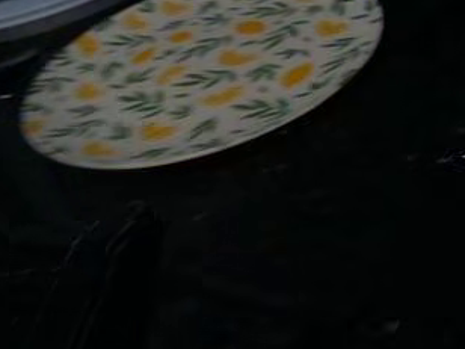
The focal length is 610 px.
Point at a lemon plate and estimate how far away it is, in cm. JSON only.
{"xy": [213, 62], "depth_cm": 33.7}
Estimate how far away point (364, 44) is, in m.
0.30
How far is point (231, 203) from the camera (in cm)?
24.0
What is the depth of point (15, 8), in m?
0.44
